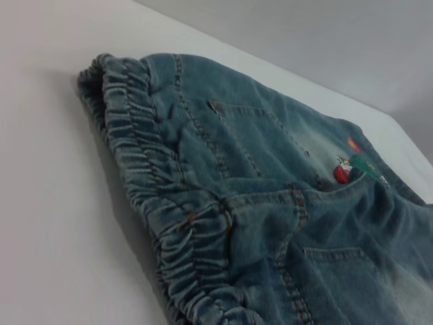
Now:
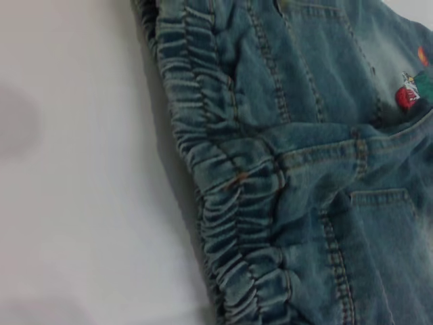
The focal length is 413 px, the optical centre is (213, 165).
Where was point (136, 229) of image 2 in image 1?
[124, 311]
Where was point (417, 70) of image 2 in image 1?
[350, 155]
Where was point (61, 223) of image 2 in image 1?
[54, 311]
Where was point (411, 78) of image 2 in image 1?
[346, 161]
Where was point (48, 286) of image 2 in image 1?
out of view
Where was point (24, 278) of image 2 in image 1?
out of view
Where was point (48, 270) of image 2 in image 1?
out of view
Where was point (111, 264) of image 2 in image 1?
out of view
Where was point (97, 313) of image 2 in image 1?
out of view
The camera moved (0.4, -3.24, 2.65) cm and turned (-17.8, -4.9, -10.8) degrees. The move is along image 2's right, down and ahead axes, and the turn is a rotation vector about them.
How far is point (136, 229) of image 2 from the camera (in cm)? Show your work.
Match in image 1: (124, 311)
Lens distortion: small
Without the rotation = (124, 311) rotated by (17.8, 4.9, 10.8) degrees = (152, 162)
Shift in y = 162 - 229 = -67 px
Pixels from centre = 162 - 165 = -3 px
Depth = (focal length × move down - pixels from centre × move ahead) / shift = (413 × (-3.24) - (-3) × 2.65) / (-67) = (-1338.12 - (-7.95)) / (-67) = -1330.17 / (-67) = 19.9 cm
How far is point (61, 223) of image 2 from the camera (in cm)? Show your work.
Match in image 1: (54, 311)
Lens distortion: small
Without the rotation = (54, 311) rotated by (17.8, 4.9, 10.8) degrees = (89, 149)
Shift in y = 149 - 223 = -74 px
Pixels from centre = 149 - 165 = -16 px
Depth = (focal length × move down - pixels from centre × move ahead) / shift = (413 × (-3.24) - (-16) × 2.65) / (-74) = (-1338.12 - (-42.4)) / (-74) = -1295.72 / (-74) = 17.5 cm
